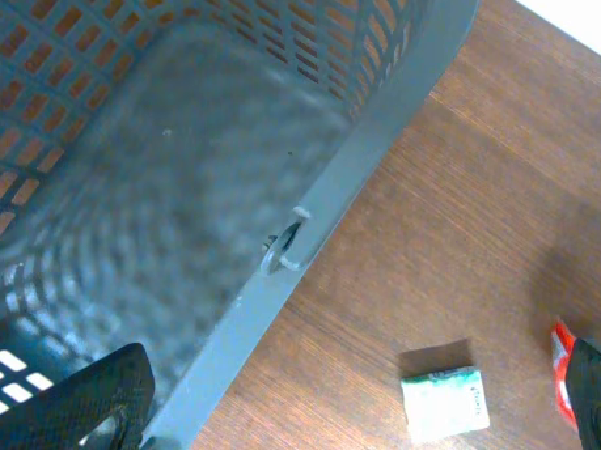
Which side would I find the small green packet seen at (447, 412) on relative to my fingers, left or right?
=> Right
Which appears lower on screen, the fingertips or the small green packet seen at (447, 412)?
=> The small green packet seen at (447, 412)
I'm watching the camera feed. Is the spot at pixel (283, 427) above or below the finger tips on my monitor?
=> Below
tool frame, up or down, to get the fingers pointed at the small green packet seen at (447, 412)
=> Down
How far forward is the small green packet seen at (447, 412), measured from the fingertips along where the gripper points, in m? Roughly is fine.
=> 0.20 m
